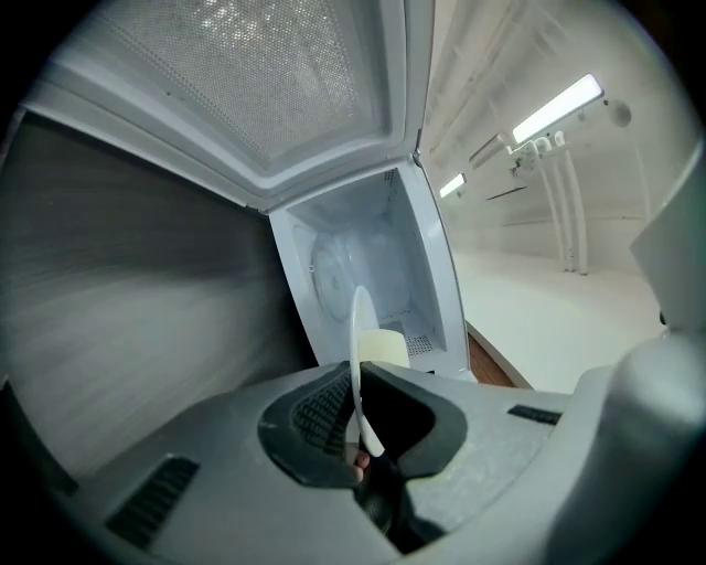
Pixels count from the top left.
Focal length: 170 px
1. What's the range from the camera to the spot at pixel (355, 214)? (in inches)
approx. 15.2 in
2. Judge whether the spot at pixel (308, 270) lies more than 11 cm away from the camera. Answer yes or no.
yes
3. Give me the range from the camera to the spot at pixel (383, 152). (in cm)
approx. 17.7 cm
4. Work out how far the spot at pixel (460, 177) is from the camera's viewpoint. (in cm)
approx. 252.2 cm
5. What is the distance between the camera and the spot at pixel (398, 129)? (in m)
approx. 0.143 m
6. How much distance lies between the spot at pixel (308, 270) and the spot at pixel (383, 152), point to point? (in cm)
approx. 20.2 cm
